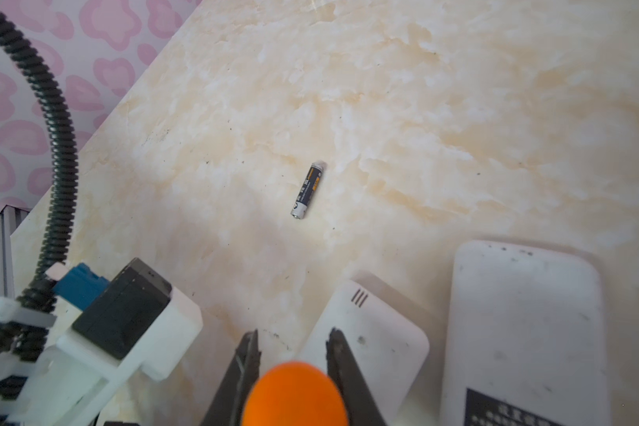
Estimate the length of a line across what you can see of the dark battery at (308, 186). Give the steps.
True span ~ 4.6 cm
Opposite edges: (295, 218), (320, 161)
Span in the image = sqrt((320 - 295)**2 + (218 - 161)**2) = 62 px
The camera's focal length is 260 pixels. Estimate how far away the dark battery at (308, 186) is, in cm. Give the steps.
Distance from the camera = focal length * true span / span in the image = 260 * 4.6 / 62 = 19.3 cm
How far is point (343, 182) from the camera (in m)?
0.199
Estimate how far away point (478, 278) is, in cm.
12.9
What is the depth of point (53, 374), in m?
0.113
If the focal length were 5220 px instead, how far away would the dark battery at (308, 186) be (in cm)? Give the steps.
Distance from the camera = focal length * true span / span in the image = 5220 * 4.6 / 62 = 387.3 cm
